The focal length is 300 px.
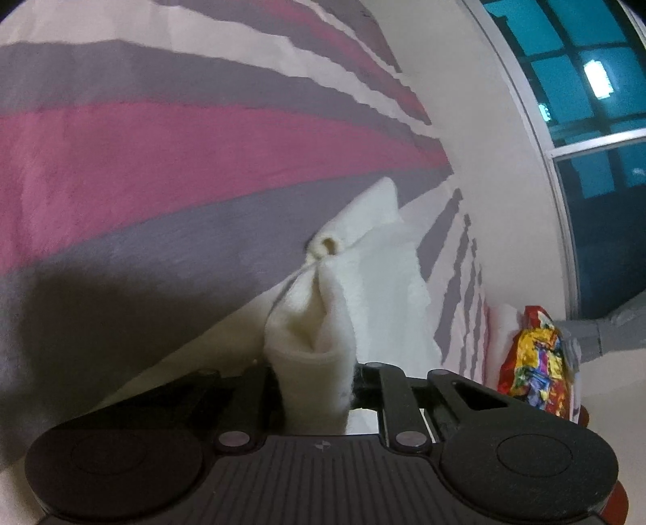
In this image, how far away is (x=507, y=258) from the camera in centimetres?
106.7

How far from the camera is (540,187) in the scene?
91.6 cm

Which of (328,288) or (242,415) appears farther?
(328,288)

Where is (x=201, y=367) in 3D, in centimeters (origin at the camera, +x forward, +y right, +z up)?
(9.7, -4.3, -3.1)

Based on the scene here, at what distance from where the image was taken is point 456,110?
0.942 m

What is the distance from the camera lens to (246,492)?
0.043m

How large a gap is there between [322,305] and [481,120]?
3.808 ft

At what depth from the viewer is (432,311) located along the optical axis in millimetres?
357

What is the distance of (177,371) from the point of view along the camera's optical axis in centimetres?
8.9

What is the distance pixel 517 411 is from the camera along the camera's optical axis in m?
0.062

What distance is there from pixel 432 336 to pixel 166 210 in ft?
1.007

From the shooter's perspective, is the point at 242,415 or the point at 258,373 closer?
the point at 242,415

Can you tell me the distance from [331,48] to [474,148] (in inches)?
35.26

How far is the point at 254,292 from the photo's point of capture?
0.124 m

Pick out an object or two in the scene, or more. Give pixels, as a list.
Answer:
- white garment (363, 274)
- window (586, 81)

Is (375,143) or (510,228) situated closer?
(375,143)

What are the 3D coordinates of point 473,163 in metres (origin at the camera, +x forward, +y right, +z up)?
(1.002, 0.578, 0.444)

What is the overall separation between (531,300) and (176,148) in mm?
1361
